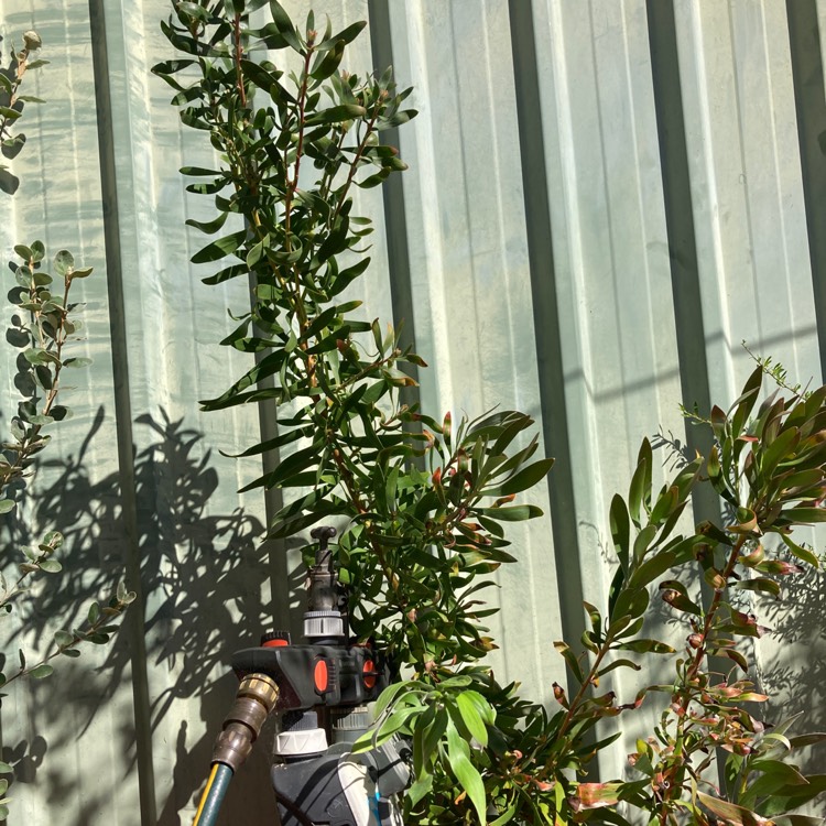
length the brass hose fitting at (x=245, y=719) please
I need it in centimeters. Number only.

7.0

